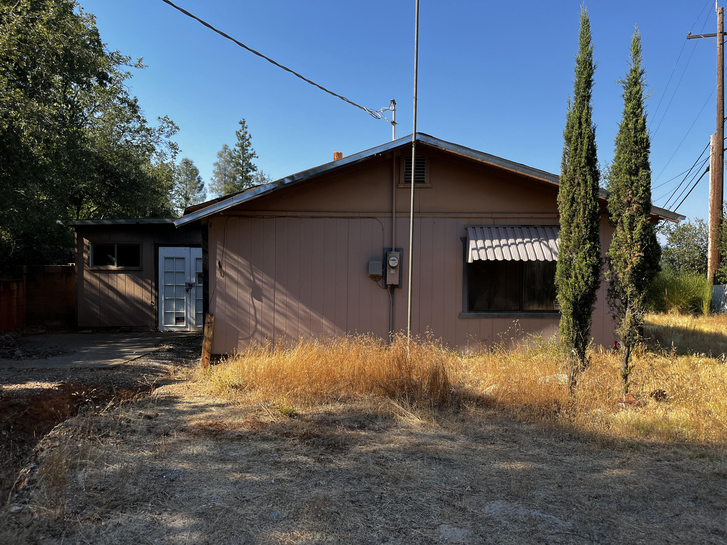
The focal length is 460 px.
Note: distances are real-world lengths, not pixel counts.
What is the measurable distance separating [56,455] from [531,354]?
5845 mm

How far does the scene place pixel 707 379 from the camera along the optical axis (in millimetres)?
5453

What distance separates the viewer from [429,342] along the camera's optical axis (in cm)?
682

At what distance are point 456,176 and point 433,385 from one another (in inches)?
141

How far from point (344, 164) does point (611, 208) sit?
357 centimetres

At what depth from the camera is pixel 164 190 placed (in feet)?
61.1

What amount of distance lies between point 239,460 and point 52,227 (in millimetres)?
9909

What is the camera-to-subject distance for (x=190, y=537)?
259 cm

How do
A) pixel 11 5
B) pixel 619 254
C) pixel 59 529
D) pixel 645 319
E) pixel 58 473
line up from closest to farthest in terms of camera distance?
1. pixel 59 529
2. pixel 58 473
3. pixel 619 254
4. pixel 11 5
5. pixel 645 319

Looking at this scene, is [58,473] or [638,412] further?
[638,412]

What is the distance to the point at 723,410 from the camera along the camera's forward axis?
4531mm

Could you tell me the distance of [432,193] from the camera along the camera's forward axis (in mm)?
7293

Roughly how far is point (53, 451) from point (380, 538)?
108 inches

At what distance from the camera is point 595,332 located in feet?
23.5

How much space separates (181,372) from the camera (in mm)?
6652

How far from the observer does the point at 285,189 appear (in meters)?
7.09

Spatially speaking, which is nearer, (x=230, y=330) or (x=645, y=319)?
(x=230, y=330)

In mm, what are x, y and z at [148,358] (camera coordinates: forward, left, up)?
(7488, 3518, -1411)

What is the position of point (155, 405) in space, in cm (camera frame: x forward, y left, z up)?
(512, 232, -149)

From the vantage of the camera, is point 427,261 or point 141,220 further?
point 141,220

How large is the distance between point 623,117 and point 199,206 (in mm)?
6565

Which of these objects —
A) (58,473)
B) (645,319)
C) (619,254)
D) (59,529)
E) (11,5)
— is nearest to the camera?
(59,529)

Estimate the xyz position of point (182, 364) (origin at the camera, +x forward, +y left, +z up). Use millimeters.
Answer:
(7348, 2904, -1470)
